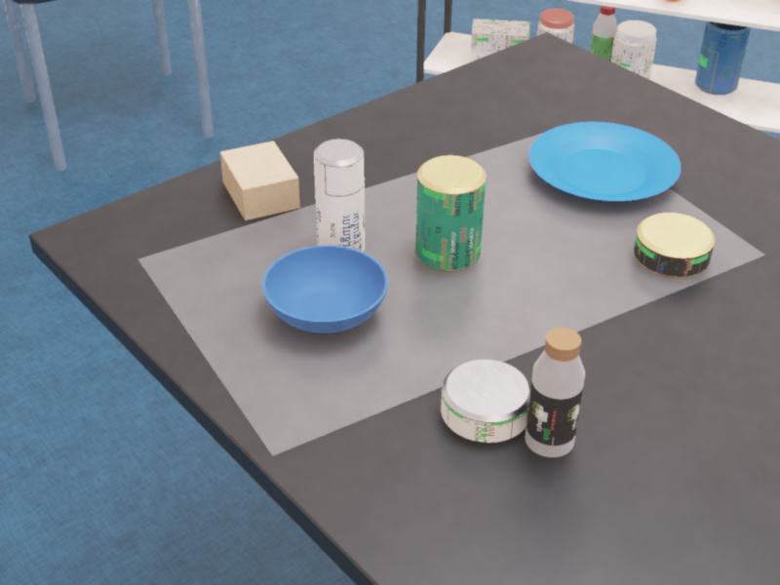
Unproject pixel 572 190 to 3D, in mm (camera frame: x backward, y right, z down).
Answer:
(-1330, 221, -123)

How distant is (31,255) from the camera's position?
2.44 meters

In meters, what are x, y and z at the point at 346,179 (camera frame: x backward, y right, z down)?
(-1.165, -0.046, -0.119)

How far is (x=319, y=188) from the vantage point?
46.54 inches

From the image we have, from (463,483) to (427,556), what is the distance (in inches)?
3.46

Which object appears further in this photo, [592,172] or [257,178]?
[592,172]

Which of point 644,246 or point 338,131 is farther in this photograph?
point 338,131

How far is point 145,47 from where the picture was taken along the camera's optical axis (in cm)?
325.3

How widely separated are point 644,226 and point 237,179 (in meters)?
0.47

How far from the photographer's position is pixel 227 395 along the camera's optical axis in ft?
3.50

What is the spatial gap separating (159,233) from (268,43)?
2.11 meters

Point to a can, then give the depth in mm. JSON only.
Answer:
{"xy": [449, 213], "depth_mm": 1172}

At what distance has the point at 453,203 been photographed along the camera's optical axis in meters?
1.17

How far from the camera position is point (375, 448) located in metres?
1.01

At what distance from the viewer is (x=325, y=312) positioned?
116.2 cm

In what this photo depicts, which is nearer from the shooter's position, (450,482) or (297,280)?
(450,482)

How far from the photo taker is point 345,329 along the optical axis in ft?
3.66

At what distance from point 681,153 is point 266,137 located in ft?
5.22
